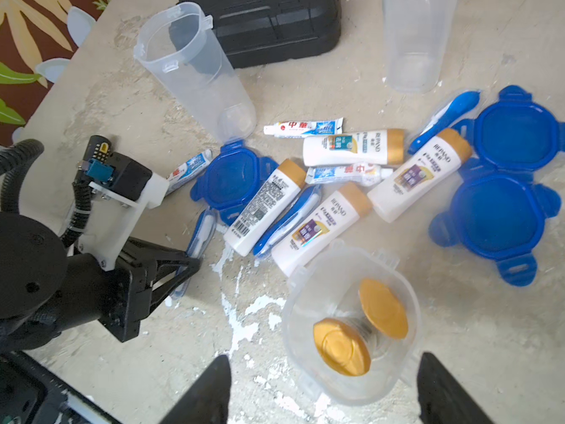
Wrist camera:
Determine the physical width of the white bottle near column 445, row 152.
37 millimeters
How long is the white bottle near column 445, row 152 in reality?
121 millimeters
In this picture, how far from the camera is the white bottle near column 445, row 152?
307 millimeters
